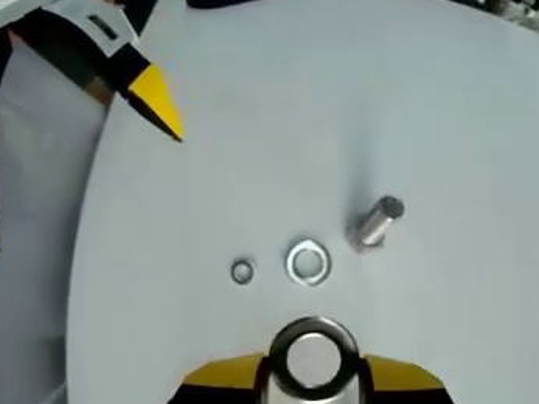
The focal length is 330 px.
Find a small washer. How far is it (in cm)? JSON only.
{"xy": [303, 247], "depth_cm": 25.4}
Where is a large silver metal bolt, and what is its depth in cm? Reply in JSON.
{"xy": [389, 208], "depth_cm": 19.9}
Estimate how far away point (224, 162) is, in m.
0.274
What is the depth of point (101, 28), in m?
0.148
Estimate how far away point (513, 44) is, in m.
0.376
